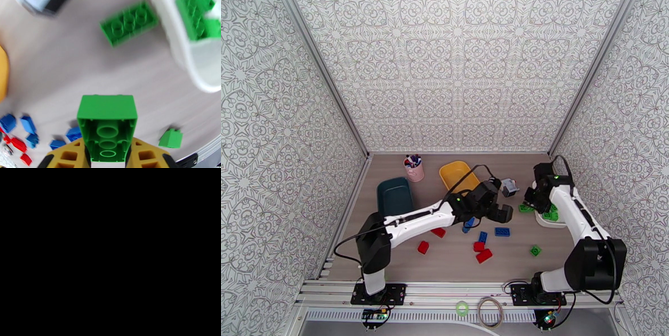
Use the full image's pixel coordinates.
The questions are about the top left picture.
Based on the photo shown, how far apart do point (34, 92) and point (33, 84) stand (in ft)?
0.05

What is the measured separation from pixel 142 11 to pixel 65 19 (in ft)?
0.35

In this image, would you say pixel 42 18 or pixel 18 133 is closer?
pixel 42 18

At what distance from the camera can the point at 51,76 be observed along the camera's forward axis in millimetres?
175

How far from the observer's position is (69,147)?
70 mm

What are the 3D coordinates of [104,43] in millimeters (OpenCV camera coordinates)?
(-7, -53, 150)

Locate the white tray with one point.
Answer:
(181, 56)

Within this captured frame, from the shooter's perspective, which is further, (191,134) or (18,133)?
(18,133)

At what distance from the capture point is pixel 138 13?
113 mm

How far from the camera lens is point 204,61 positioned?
13.3 centimetres

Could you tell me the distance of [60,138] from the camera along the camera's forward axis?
219 mm

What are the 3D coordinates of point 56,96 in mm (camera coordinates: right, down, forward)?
(-90, 22, 186)

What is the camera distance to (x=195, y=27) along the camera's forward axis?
0.342 feet

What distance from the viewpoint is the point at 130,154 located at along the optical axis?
66 mm

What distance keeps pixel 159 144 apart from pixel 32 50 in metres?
0.28

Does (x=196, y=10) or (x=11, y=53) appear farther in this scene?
(x=11, y=53)

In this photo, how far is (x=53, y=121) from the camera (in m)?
0.21

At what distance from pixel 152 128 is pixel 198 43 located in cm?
15.6
